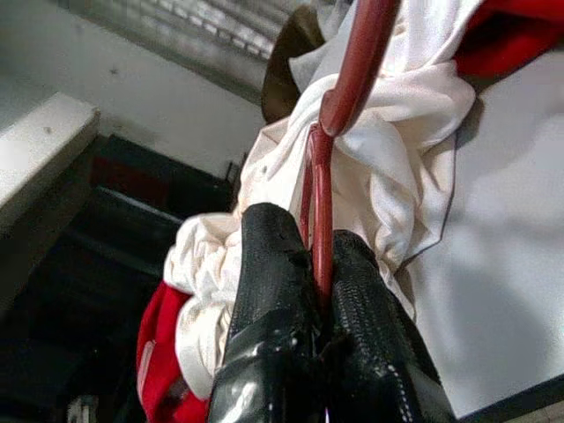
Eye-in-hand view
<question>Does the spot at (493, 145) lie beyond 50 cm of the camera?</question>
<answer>No.</answer>
